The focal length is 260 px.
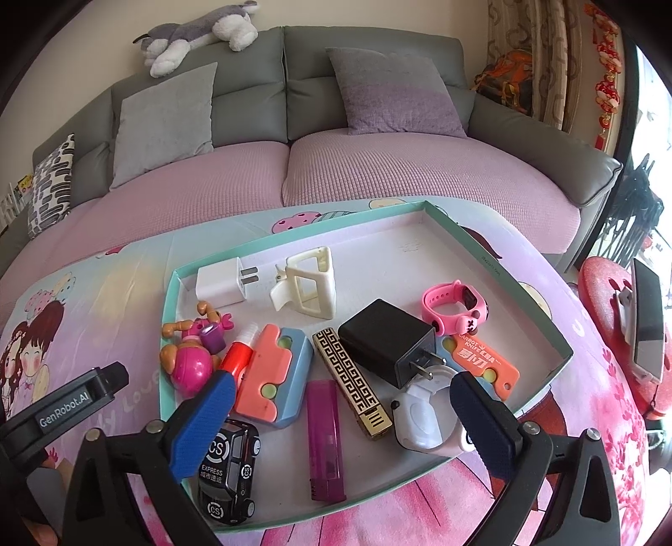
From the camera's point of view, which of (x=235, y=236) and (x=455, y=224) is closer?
(x=455, y=224)

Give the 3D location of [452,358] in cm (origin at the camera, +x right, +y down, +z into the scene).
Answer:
(7.3, 4.0, 15.5)

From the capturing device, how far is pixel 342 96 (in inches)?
24.71

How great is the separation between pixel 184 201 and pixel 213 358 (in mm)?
380

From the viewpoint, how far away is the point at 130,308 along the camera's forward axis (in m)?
0.225

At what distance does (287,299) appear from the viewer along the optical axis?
7.83 inches

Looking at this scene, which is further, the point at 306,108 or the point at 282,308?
the point at 306,108

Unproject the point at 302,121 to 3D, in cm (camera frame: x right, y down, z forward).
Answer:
(-12.9, -59.4, 72.5)

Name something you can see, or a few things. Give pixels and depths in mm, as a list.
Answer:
- purple lighter (324, 440): 139 mm
- grey sofa (308, 105): 688 mm

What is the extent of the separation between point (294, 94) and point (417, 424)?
0.975m

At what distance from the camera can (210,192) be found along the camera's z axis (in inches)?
16.27

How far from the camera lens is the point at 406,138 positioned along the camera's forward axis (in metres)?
0.596

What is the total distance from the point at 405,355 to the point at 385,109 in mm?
747

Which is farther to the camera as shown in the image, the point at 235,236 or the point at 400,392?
the point at 235,236

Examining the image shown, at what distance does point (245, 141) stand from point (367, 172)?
55.5 cm

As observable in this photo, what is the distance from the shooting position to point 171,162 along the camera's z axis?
0.588 meters

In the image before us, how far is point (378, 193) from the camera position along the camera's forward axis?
40.9 centimetres

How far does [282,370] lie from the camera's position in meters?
0.159
